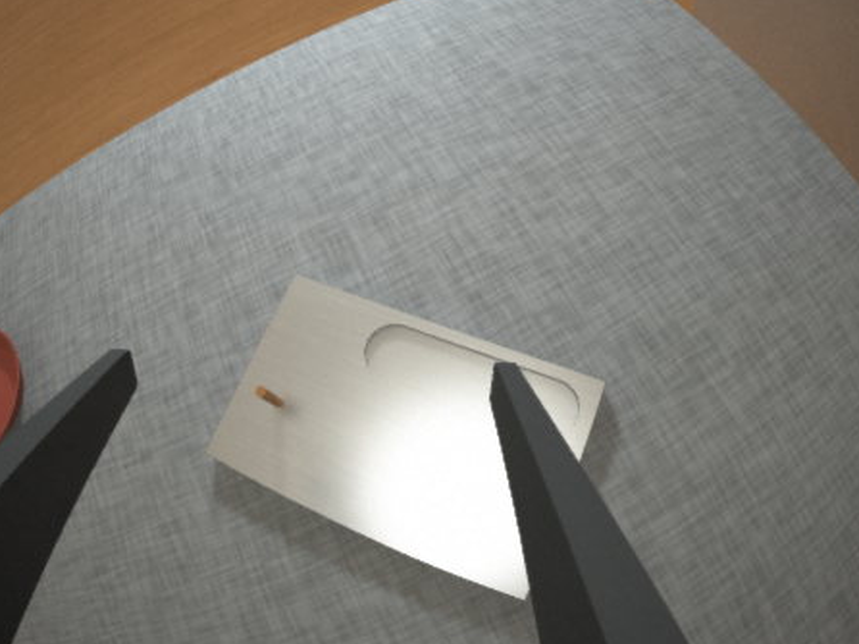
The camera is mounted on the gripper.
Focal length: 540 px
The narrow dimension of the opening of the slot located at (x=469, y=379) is 3 centimeters.
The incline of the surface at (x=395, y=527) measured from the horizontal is 0°.
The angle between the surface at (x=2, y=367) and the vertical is 90°.
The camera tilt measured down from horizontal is 68°.
